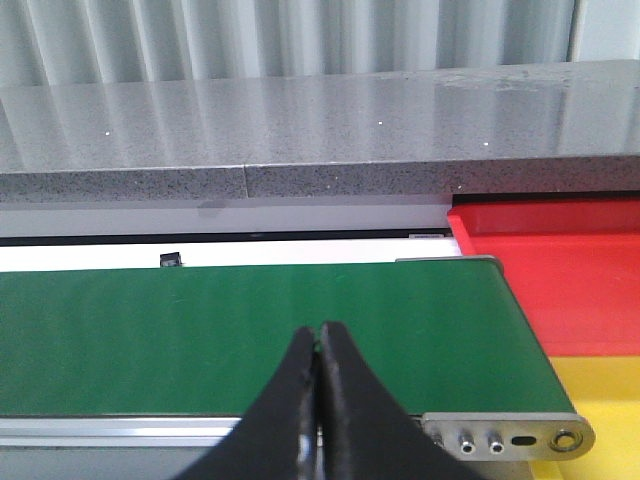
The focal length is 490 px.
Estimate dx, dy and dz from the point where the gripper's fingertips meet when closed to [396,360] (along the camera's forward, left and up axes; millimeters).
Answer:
(164, -42, -43)

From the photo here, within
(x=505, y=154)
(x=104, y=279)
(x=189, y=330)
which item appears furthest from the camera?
(x=505, y=154)

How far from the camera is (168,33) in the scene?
98.0cm

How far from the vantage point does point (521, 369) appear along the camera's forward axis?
26.8 centimetres

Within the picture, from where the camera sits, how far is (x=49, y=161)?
1.890ft

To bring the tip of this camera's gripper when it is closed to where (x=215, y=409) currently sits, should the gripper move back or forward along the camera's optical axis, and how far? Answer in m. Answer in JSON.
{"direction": "forward", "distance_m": 0.140}

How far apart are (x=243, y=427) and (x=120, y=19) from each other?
107.5 centimetres

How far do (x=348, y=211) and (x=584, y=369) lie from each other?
0.292 metres

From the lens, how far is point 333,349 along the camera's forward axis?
0.098 meters

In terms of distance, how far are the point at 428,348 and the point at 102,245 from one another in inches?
17.52

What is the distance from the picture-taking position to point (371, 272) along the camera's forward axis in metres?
0.366

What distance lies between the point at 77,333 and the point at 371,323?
0.191m

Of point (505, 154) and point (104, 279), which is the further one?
point (505, 154)

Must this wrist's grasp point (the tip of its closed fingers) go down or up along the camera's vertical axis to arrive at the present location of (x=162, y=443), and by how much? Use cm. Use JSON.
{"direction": "down", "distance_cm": 8.0}

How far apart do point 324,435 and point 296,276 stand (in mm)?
274

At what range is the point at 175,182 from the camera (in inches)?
21.25

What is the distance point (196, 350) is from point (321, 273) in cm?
11.1

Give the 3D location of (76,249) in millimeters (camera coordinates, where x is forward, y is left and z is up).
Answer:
(584, 283, -25)

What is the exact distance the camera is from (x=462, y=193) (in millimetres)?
515

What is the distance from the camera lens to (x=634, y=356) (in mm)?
323

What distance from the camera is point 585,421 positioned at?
236 millimetres

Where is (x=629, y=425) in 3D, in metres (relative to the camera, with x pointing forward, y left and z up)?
(0.309, -0.195, -0.123)

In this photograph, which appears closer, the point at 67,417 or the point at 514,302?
the point at 67,417

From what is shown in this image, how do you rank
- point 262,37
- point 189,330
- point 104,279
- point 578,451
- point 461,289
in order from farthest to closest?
1. point 262,37
2. point 104,279
3. point 461,289
4. point 189,330
5. point 578,451

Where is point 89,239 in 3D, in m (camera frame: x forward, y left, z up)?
(0.601, 0.275, -0.014)

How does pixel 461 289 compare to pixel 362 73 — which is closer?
pixel 461 289

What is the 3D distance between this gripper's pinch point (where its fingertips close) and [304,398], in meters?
0.036
